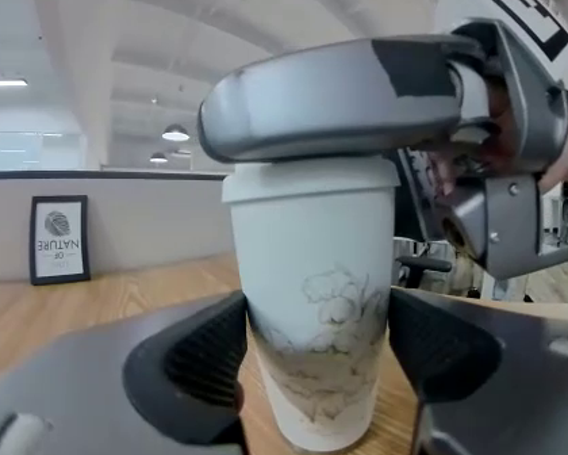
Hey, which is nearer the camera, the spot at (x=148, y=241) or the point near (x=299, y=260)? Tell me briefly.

The point near (x=299, y=260) is in front.

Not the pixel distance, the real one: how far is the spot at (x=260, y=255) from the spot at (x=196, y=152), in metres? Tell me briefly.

About 7.057 metres apart.

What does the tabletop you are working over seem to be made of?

It seems to be made of wood, or something with a wood-grain finish.

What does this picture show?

It shows a gripper's jaws around a white lidded cup with a floral pattern, over a wooden tabletop in a bright room.

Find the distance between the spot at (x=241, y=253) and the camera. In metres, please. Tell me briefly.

0.082 metres or so.

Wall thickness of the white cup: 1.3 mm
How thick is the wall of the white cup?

The wall of the white cup is 1.3 mm thick.

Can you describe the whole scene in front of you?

A white paper cup with a line-drawn floral design stands between my two black gripper pads, with a grey mechanical part across the top of its lid. Below it is a wooden surface, and a small black-framed print stands on the left in front of a low pale partition. Behind that is a bright indoor space with a white ceiling and hanging lamps.

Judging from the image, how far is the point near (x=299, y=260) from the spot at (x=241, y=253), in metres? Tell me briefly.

That's roughly 0.026 metres.

